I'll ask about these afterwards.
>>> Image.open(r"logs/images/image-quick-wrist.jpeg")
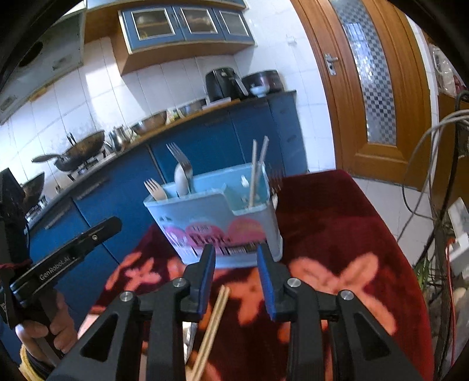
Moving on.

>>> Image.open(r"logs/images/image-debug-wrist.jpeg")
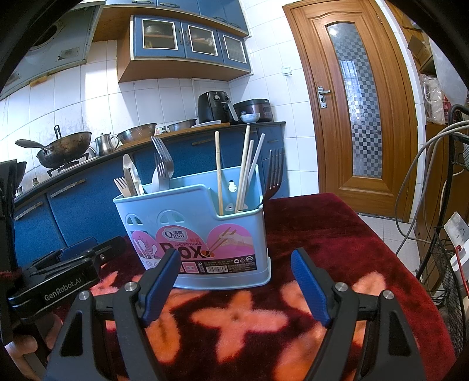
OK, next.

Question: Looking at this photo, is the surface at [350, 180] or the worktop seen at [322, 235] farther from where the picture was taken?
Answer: The surface at [350, 180]

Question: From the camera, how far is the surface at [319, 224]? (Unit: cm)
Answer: 31.3 cm

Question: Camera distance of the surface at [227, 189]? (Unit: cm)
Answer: 22.9 cm

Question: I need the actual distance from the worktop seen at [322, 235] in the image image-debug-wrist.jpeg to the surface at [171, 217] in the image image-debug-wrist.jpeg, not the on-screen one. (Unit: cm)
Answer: 24.3 cm

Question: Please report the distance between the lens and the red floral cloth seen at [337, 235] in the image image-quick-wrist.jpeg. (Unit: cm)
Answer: 26.6 cm

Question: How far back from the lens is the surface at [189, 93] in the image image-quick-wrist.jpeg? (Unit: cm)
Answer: 118.1 cm

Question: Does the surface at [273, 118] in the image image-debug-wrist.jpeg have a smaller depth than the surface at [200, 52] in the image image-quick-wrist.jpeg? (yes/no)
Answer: No

